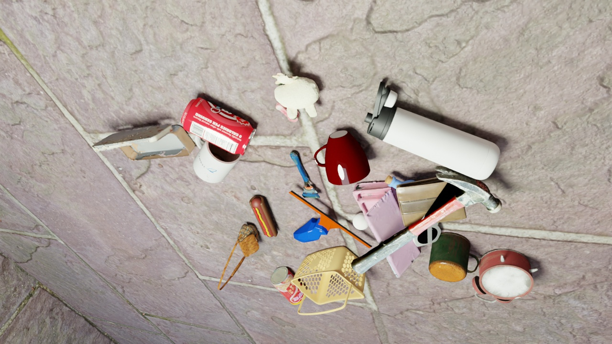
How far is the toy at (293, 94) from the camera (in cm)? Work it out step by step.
Edge pixels: (295, 76), (295, 121)
Physical size across the line of sight: about 8.3 cm
Size in pixels = 121 - 76 = 45 px
Focal length: about 440 px
Distance from the camera = focal length * physical size / size in pixels = 440 * 8.3 / 45 = 81.2 cm
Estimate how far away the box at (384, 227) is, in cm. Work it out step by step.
Edge pixels: (360, 182), (404, 272)
Physical size across the line of sight: about 22.0 cm
Size in pixels = sqrt((404 - 360)^2 + (272 - 182)^2) = 100 px
Distance from the camera = focal length * physical size / size in pixels = 440 * 22.0 / 100 = 96.8 cm
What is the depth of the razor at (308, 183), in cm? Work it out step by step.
Edge pixels: (292, 150), (315, 198)
Physical size across the line of sight: about 11.9 cm
Size in pixels = sqrt((315 - 292)^2 + (198 - 150)^2) = 53 px
Distance from the camera = focal length * physical size / size in pixels = 440 * 11.9 / 53 = 98.8 cm
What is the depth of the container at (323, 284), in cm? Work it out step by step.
Edge pixels: (291, 280), (365, 280)
Physical size across the line of sight: about 19.9 cm
Size in pixels = 365 - 291 = 74 px
Distance from the camera = focal length * physical size / size in pixels = 440 * 19.9 / 74 = 118.3 cm
